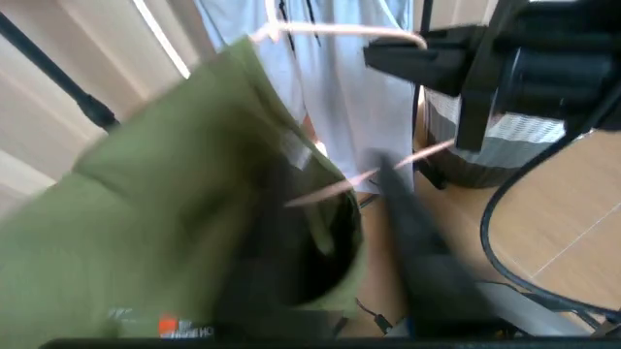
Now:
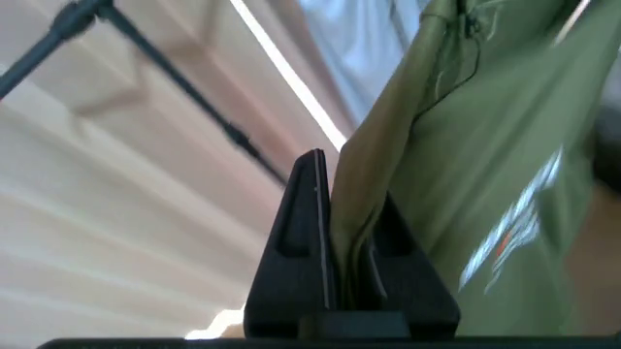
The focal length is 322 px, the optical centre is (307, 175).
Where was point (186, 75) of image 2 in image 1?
[22, 23]
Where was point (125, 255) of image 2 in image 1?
out of view
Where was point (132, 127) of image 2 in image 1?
out of view
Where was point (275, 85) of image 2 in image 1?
[148, 56]
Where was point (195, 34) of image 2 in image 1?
out of view
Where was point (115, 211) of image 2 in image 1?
out of view
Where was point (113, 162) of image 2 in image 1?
out of view
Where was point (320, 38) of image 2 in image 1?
[204, 13]
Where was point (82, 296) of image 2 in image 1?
out of view
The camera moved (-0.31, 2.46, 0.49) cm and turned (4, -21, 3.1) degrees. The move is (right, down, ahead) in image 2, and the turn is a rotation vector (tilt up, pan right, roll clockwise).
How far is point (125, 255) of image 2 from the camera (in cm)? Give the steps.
Match in image 1: out of view, so can't triangulate
Depth: about 96.8 cm
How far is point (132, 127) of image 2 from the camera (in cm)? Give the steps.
Match in image 1: out of view, so can't triangulate
Depth: about 73.7 cm
